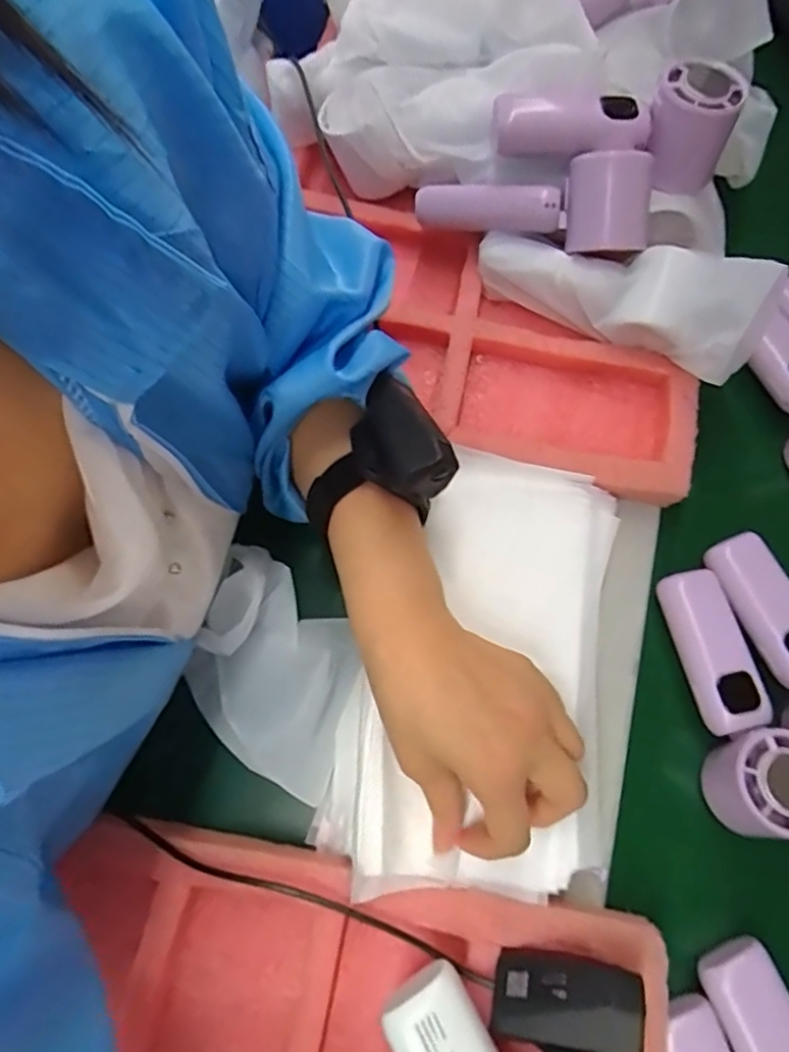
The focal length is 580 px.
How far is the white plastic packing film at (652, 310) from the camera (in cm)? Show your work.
Edges: (479, 272), (770, 316)
True size: about 19.8 cm
Size in pixels = sqrt((770 - 479)^2 + (316 - 272)^2) = 294 px
Distance from the camera = focal length * true size / size in pixels = 580 * 19.8 / 294 = 39.1 cm
